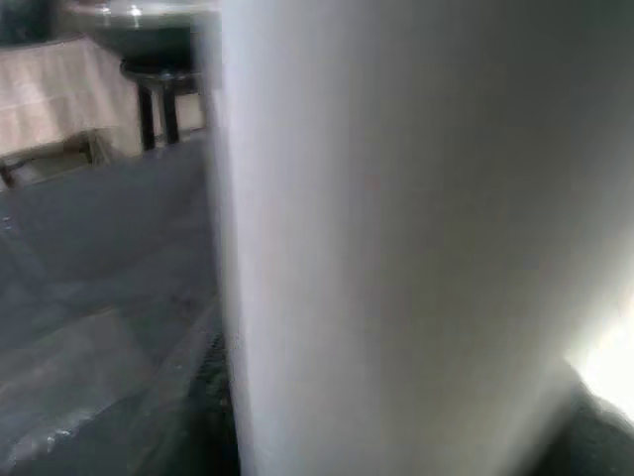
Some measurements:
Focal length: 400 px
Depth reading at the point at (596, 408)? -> ~6.6 cm
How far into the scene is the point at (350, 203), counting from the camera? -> ~7.1 cm
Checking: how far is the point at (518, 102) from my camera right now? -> ~7.3 cm
